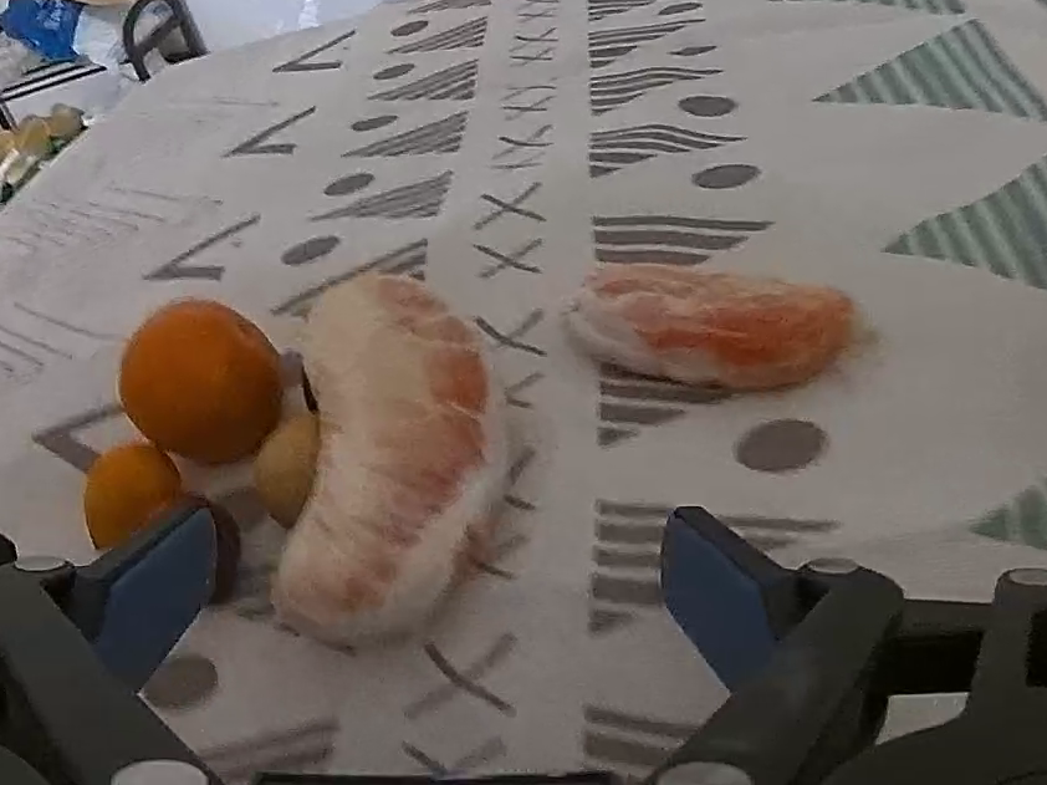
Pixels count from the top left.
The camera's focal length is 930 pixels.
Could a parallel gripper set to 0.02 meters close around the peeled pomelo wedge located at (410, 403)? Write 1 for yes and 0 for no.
0
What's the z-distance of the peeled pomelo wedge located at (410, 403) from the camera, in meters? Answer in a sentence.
It's 0.190 meters away.
